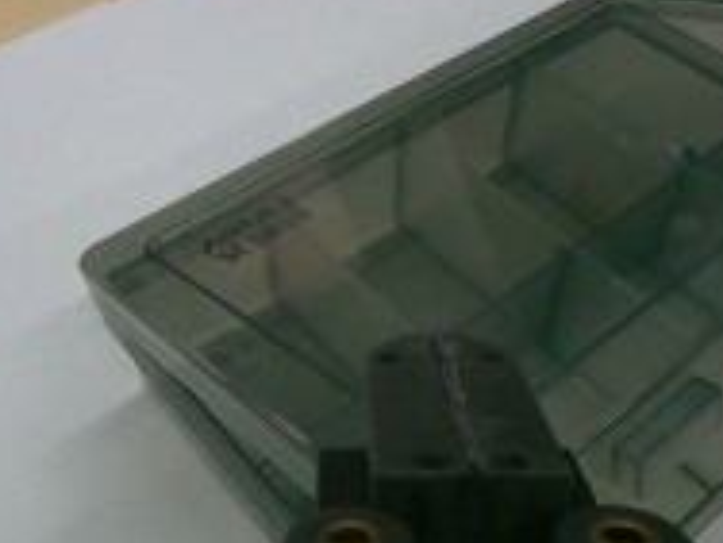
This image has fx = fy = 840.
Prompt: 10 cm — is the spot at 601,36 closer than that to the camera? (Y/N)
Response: N

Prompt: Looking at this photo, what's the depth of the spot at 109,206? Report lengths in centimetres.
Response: 28.5 cm, roughly.

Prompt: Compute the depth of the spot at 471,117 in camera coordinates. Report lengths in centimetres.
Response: The spot at 471,117 sits about 26.2 cm away.

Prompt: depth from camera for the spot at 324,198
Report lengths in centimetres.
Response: About 24.1 cm from the camera.

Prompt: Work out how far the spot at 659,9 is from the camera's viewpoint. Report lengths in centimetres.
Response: The spot at 659,9 sits about 26.9 cm away.

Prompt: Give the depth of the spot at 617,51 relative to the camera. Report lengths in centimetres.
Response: Approximately 26.8 cm.

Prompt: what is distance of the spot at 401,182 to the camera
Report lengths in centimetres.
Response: Estimated at 25.4 cm.

